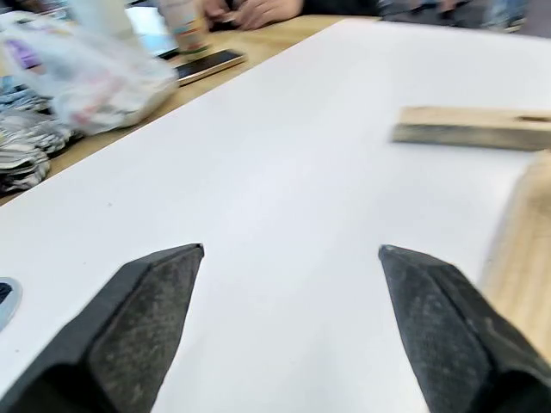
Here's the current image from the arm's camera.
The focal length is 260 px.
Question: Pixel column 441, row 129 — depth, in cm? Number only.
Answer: 22.7

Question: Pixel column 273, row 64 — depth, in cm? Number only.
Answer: 40.9

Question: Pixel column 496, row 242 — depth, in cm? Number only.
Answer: 16.8

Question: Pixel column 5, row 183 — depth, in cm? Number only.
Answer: 28.8

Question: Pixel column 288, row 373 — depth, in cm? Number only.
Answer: 13.8

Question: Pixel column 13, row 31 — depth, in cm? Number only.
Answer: 31.1

